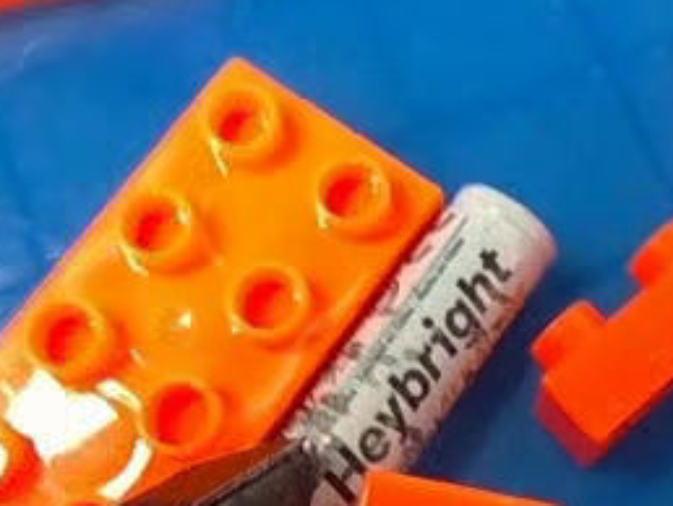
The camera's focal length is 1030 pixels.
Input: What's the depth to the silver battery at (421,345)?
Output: about 4.2 inches
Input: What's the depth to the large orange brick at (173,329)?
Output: about 4.3 inches
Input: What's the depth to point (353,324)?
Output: about 4.4 inches
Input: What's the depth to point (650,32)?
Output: about 5.3 inches
